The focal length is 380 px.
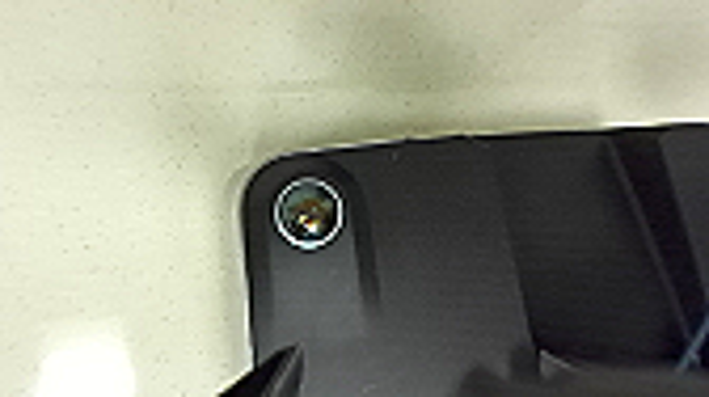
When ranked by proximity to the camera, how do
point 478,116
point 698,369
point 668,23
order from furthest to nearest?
point 668,23 → point 478,116 → point 698,369

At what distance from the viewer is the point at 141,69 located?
570mm

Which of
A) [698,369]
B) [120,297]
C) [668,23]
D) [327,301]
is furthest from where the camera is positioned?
[668,23]

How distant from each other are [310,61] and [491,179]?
39.7cm

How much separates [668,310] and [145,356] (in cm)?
63.0

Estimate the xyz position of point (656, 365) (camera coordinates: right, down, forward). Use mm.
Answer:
(281, 155, 355)

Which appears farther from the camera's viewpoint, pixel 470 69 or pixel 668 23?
pixel 668 23

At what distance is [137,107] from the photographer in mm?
563

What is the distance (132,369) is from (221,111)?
0.39 metres

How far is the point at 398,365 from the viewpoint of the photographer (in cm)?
30.1

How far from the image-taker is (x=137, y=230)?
1.786 feet

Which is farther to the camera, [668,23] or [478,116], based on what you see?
[668,23]

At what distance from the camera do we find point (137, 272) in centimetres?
53.8

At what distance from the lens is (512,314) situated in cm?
32.4

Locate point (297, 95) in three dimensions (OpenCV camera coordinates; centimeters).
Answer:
(-9.1, -16.6, 61.1)

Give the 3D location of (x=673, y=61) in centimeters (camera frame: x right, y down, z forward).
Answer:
(65.6, -28.3, 78.6)

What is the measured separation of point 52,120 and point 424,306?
571mm

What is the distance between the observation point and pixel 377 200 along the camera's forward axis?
321mm

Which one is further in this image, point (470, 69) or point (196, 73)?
point (470, 69)

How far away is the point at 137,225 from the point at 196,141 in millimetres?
147

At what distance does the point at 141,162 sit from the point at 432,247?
1.481 ft

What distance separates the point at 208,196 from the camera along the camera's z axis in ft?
1.86

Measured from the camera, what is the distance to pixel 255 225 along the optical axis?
0.29 metres
